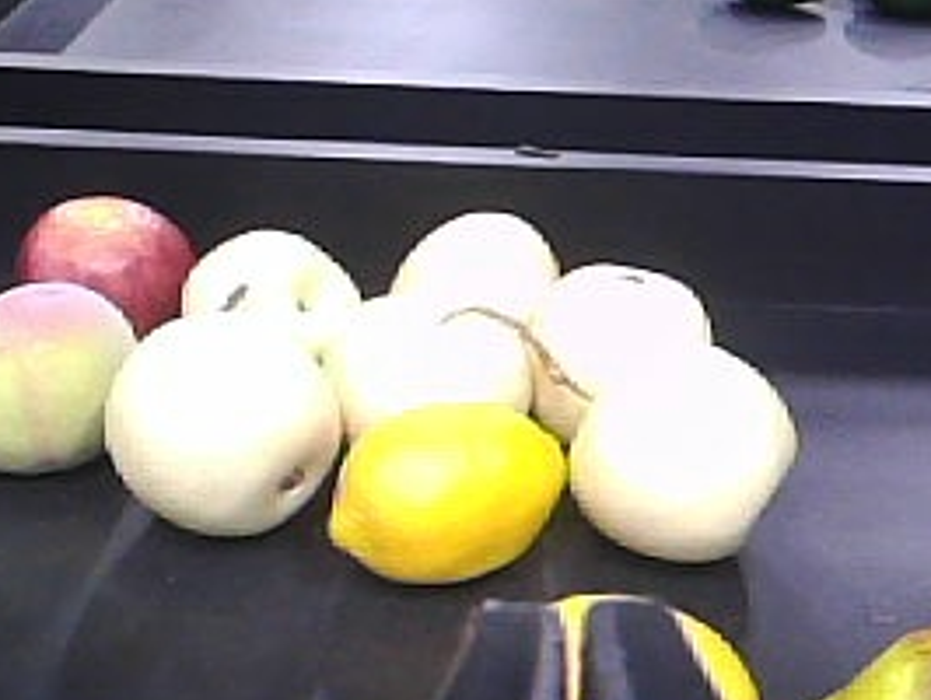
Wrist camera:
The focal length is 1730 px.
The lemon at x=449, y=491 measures 83 mm across.
